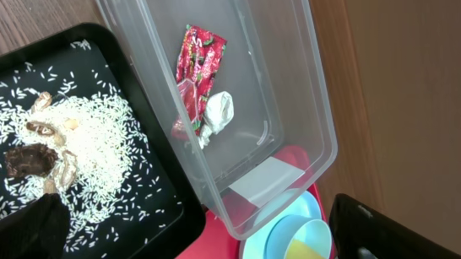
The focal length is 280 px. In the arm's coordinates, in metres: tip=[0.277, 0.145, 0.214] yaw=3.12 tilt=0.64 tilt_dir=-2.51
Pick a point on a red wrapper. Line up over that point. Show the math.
Red wrapper: at (203, 44)
Where the gripper would land: (90, 126)
Error right in the picture: about 0.129 m
Error up in the picture: about 0.095 m
Picture right, in the arm's axes = (cos(yaw), sin(yaw)) = (cos(3.12), sin(3.12)) = (-1.000, 0.022)
Picture up, in the arm's axes = (-sin(yaw), cos(yaw)) = (-0.022, -1.000)
Move = error right * picture right + error up * picture up = 0.129 * (-1.000, 0.022) + 0.095 * (-0.022, -1.000) = (-0.131, -0.092) m
New position = tip + move = (0.277, 0.145) + (-0.131, -0.092) = (0.146, 0.053) m
Distance to move = sqrt((-0.131)^2 + (-0.092)^2) = 0.160 m
Lined up before the move (within 0.02 m)? 0.160 >= 0.02, so no
